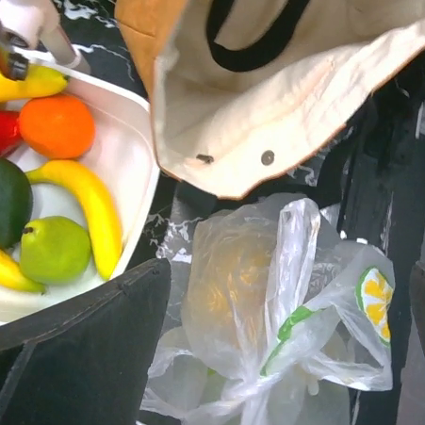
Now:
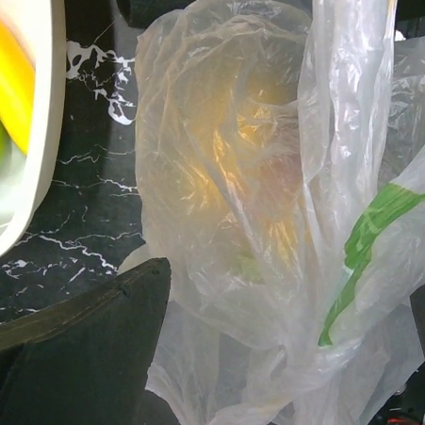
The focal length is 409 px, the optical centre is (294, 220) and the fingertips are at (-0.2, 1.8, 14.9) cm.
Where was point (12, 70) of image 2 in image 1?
[109, 222]
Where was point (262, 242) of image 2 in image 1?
[243, 327]
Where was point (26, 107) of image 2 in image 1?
[111, 244]
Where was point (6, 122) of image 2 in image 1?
[96, 250]
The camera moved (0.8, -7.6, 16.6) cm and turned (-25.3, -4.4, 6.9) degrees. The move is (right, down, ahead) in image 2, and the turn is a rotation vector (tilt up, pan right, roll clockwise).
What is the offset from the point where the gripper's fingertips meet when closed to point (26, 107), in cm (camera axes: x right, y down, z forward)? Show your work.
Match in image 1: (111, 244)
Lens distortion: small
Corrected for the turn = (111, 244) rotated by (25.3, 4.4, -6.9) degrees = (131, 80)
Shift in x = 131 - 26 = 105 px
Pixels from centre = 131 - 294 = -163 px
Depth = (focal length * move right - pixels from centre * move ahead) / shift = (409 * 0.8 - (-163) * 16.6) / 105 = (327.2 - (-2705.8)) / 105 = 3033 / 105 = 28.9 cm
Right of the camera: about -19.2 cm
Down from the camera: about -8.1 cm
Offset = (right, down, depth) - fingertips = (-19.2, -8.1, 28.9) - (-0.2, 1.8, 14.9) = (-19.0, -9.9, 14.0) cm
Would the fingertips close on that exact spot? no
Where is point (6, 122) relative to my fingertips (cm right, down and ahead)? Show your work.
Match in image 1: (96, 250)
Lens distortion: small
Corrected for the turn = (96, 250) rotated by (25.3, 4.4, -6.9) degrees = (118, 88)
Shift in x = 118 - 6 = 112 px
Pixels from centre = 118 - 294 = -176 px
Depth = (focal length * move right - pixels from centre * move ahead) / shift = (409 * 0.8 - (-176) * 16.6) / 112 = (327.2 - (-2921.6)) / 112 = 3248.8 / 112 = 29.0 cm
Right of the camera: about -20.8 cm
Down from the camera: about -7.1 cm
Offset = (right, down, depth) - fingertips = (-20.8, -7.1, 29.0) - (-0.2, 1.8, 14.9) = (-20.6, -8.9, 14.1) cm
Would the fingertips close on that exact spot? no
